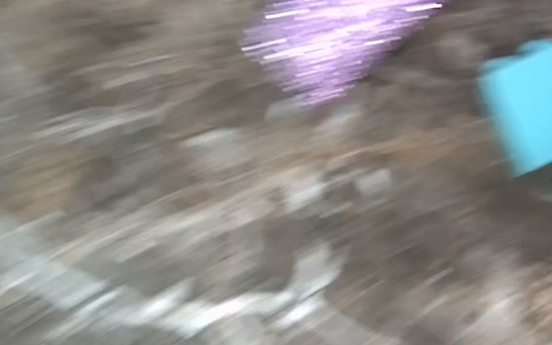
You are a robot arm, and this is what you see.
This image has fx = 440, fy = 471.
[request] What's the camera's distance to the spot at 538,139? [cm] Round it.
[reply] 16 cm.
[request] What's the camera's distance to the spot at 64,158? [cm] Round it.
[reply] 24 cm.
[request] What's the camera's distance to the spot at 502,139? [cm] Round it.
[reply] 18 cm.
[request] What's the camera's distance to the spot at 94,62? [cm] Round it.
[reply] 24 cm.
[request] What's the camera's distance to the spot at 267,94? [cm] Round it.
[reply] 21 cm.
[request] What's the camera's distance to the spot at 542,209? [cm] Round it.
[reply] 16 cm.
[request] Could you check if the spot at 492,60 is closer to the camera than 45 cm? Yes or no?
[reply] Yes.
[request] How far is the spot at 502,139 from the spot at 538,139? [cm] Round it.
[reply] 2 cm.
